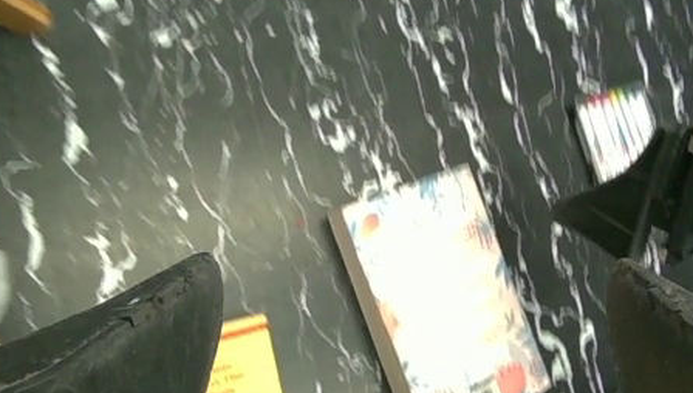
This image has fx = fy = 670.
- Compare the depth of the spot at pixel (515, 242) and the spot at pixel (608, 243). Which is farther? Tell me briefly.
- Looks like the spot at pixel (515, 242).
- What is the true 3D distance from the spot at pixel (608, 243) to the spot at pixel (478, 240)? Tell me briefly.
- approx 4.9 in
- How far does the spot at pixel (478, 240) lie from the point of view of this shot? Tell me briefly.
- About 21.6 in from the camera.
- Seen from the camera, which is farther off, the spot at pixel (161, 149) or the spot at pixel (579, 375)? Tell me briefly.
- The spot at pixel (579, 375), I'd say.
